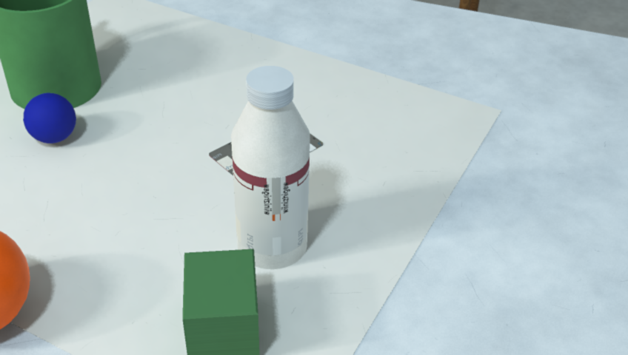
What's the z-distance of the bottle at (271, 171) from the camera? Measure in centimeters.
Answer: 51.7 cm
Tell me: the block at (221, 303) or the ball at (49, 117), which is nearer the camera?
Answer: the block
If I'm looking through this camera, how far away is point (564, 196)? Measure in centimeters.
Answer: 64.9 cm
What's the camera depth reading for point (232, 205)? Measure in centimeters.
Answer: 63.0 cm
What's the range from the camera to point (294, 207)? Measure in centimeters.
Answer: 54.7 cm
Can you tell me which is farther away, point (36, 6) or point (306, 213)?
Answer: point (36, 6)
